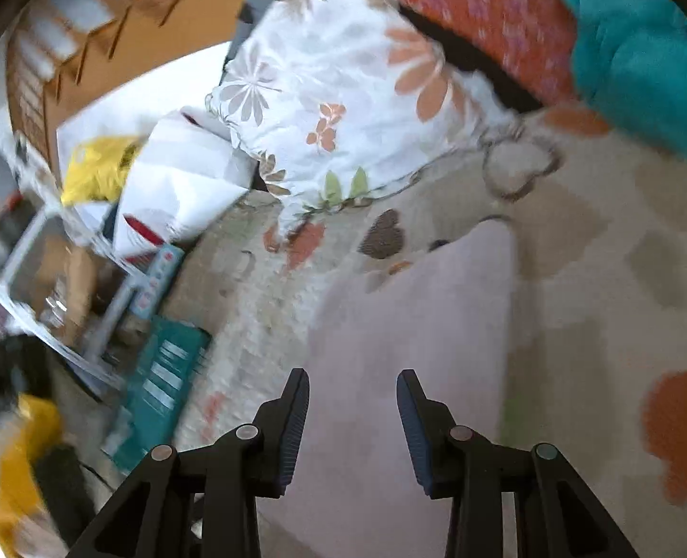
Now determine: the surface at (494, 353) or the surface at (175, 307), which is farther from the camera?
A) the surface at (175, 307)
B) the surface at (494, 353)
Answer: A)
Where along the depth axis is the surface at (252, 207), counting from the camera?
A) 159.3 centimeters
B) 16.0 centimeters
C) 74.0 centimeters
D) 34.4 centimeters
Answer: C)
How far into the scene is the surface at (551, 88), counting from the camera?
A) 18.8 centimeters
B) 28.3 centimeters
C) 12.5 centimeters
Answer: B)
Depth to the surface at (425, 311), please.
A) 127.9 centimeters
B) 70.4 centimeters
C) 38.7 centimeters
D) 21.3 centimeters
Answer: D)
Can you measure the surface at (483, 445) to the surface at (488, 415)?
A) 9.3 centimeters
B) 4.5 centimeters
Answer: A)
